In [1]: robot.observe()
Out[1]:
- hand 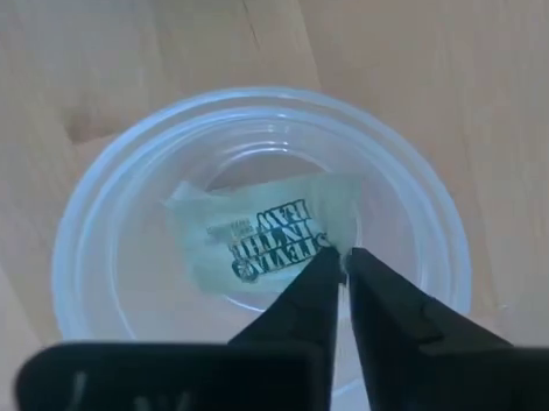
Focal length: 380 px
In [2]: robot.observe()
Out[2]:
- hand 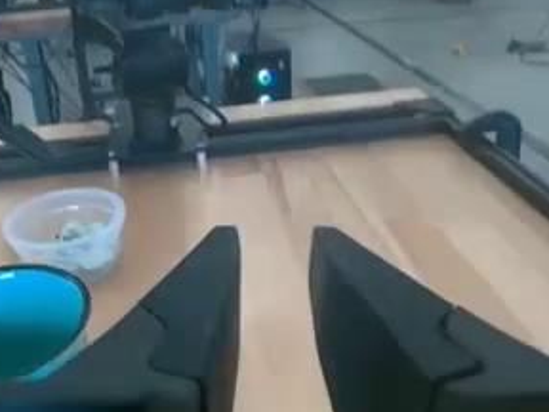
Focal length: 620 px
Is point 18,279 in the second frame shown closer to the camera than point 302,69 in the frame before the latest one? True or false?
False.

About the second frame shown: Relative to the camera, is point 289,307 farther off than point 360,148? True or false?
False.

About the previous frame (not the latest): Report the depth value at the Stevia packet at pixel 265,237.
13.5 centimetres.

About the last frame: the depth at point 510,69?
403.2 centimetres.

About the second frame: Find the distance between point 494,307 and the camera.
48.1 centimetres.

